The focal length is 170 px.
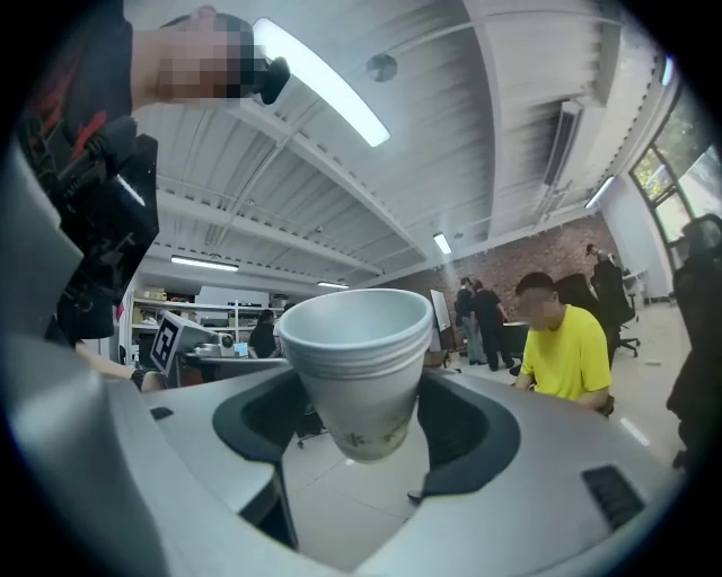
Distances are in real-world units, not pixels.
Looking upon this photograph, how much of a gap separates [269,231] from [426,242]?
3.335 metres

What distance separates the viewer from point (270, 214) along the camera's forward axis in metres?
2.206

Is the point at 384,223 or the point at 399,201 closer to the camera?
the point at 399,201

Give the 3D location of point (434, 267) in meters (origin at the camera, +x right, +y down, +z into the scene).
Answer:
(1.970, -0.459, 4.369)

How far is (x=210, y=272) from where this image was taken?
3.004 meters

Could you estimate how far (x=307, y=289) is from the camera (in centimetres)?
506.3

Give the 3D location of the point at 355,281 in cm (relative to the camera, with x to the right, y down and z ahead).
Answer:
(-18.2, -10.9, 530.5)

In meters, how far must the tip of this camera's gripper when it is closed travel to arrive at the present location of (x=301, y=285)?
5.116

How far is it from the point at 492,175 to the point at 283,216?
119.89 inches

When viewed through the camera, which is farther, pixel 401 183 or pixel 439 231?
pixel 439 231

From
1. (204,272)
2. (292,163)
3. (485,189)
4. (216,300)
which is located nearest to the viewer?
(292,163)

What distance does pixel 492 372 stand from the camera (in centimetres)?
223.7

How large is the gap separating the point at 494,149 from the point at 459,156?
43.1cm

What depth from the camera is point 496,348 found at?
7.418 feet

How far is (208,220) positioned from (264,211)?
0.782m

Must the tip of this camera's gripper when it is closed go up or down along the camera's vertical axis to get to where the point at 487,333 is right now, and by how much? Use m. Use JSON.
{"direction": "down", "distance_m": 0.723}

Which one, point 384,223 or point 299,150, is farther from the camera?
point 384,223

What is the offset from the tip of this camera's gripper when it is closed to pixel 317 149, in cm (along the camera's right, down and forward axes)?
(-42.0, -136.4, 125.9)

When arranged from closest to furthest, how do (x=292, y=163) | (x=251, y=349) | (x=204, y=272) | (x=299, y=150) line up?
(x=299, y=150)
(x=292, y=163)
(x=251, y=349)
(x=204, y=272)

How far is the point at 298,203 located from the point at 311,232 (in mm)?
763

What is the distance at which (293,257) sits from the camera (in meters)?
3.645

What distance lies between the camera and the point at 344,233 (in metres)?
3.081

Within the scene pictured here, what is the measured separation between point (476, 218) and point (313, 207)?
125.79 inches

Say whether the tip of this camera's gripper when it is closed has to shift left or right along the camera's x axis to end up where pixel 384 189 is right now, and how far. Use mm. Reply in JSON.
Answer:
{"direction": "right", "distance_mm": 312}

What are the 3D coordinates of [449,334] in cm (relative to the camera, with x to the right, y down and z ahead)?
(207.6, 117.3, 368.9)

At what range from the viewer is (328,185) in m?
1.934

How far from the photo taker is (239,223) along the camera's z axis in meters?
2.030
